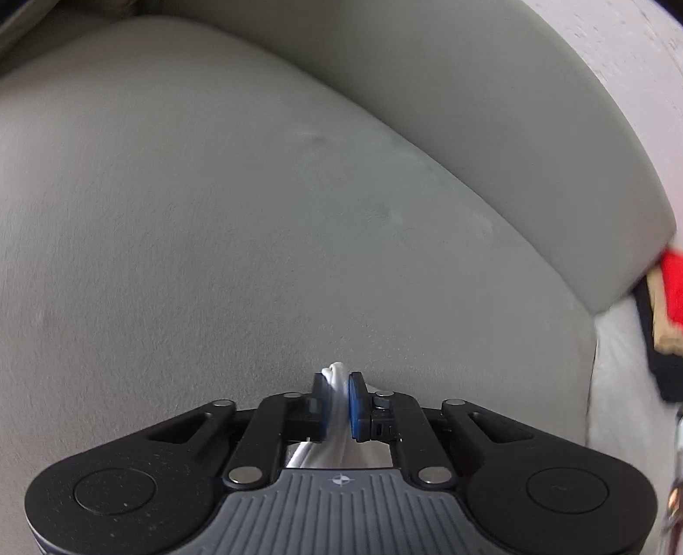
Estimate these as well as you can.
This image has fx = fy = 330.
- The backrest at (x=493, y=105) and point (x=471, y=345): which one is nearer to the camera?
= point (x=471, y=345)
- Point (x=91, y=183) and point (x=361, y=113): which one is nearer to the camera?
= point (x=91, y=183)
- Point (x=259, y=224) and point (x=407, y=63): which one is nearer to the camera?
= point (x=259, y=224)
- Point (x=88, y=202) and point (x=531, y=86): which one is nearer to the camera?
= point (x=88, y=202)
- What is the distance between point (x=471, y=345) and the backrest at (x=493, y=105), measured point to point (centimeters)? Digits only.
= 29
